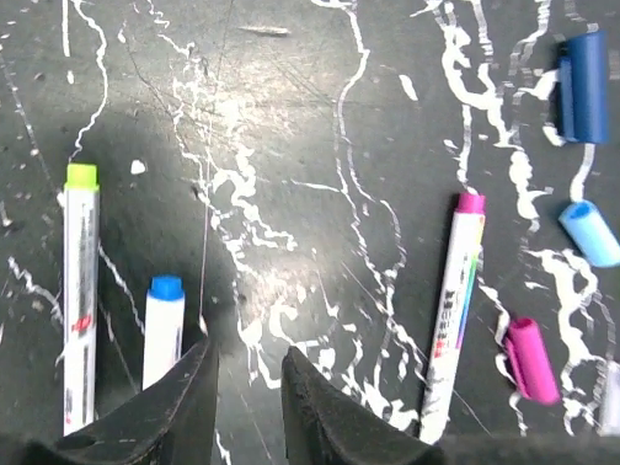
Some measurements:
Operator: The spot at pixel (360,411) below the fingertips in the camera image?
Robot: Yes.
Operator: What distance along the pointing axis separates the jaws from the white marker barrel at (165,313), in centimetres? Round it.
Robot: Roughly 2 centimetres ahead of the tips.
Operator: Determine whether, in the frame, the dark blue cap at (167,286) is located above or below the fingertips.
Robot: In the frame, the dark blue cap at (167,286) is above the fingertips.
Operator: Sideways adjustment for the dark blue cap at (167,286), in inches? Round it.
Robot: Looks like 1 inch left.
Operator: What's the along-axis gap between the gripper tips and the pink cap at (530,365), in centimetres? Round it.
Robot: It's 3 centimetres.
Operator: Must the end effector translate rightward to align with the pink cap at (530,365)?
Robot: Yes.
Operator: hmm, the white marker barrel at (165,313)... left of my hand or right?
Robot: That's left.
